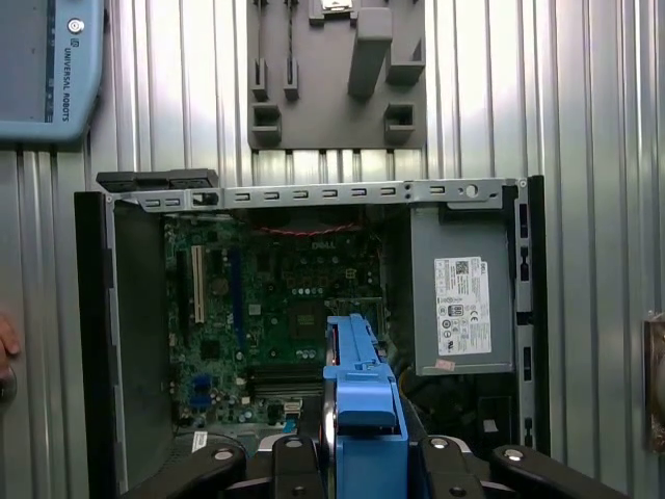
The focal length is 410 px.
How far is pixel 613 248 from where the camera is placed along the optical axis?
19.27 inches

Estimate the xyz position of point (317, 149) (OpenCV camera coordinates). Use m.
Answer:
(-0.018, -0.123, 0.479)

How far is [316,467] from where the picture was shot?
0.323 feet

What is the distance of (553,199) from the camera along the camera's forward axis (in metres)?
0.488

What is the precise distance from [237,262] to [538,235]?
0.304 meters

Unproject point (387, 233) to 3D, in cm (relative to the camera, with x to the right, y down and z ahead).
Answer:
(6.0, -2.4, 45.5)

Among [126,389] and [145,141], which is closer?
[126,389]

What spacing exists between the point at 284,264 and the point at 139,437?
0.217 metres

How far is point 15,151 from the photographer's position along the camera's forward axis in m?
0.479

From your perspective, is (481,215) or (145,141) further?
(145,141)

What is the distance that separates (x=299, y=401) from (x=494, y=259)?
0.271 metres

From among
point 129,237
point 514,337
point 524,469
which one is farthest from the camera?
point 129,237

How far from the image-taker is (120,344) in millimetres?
317

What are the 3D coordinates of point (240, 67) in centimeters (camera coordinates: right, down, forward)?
(-10.8, -22.1, 48.1)

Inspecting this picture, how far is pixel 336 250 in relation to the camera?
1.525 feet

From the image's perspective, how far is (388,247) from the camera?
1.474 ft

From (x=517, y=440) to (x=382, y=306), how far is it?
0.179 metres

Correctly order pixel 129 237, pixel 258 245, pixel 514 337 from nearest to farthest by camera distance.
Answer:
pixel 514 337 < pixel 129 237 < pixel 258 245

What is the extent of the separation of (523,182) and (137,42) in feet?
1.491

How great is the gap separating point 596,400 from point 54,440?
0.656m

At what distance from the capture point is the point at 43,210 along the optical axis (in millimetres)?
481

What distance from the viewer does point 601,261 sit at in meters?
0.490
